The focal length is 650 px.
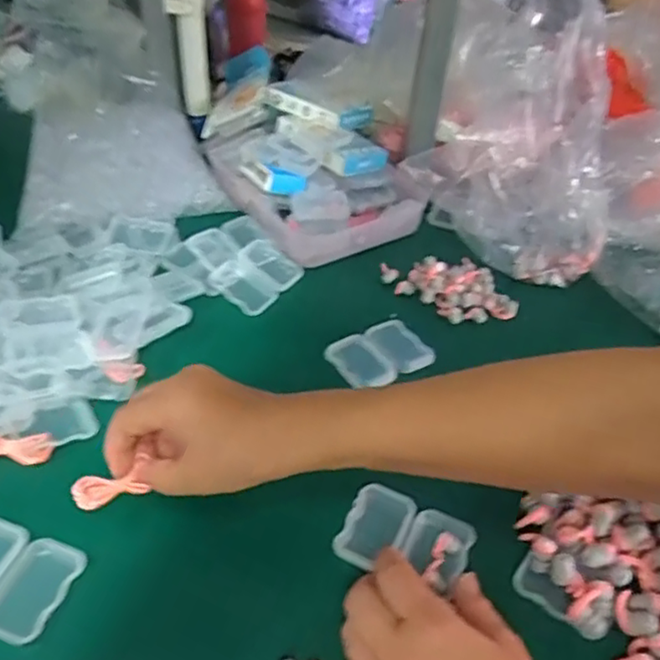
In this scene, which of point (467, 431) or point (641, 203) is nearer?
point (467, 431)

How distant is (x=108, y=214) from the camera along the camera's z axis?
2.071 ft

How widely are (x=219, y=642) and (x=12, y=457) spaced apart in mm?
187

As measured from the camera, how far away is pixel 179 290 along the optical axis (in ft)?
1.83

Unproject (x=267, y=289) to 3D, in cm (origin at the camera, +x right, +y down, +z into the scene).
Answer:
(-5.7, -3.7, 59.0)

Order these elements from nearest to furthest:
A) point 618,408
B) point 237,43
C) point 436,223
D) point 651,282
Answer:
point 618,408
point 651,282
point 436,223
point 237,43

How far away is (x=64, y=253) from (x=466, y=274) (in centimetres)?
36.9

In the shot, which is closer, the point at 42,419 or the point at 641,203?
the point at 42,419

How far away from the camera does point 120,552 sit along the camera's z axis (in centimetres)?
39.7

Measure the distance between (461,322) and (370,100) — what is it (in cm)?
31.6

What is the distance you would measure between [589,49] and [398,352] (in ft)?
1.42

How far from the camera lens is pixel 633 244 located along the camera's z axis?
0.67 metres

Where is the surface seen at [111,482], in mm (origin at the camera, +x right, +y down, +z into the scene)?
(-131, 91, 391)

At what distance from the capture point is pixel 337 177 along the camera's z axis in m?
0.67

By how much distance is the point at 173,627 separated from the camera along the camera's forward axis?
382 millimetres

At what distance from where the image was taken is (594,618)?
0.38 metres

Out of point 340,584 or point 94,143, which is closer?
point 340,584

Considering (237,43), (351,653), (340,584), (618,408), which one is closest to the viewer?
(618,408)

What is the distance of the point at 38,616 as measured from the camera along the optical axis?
359mm

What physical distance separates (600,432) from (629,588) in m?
0.15

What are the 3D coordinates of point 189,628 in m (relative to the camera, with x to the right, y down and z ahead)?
(-0.083, 0.176, 0.383)

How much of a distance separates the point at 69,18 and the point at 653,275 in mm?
720

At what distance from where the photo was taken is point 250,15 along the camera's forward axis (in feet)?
3.98
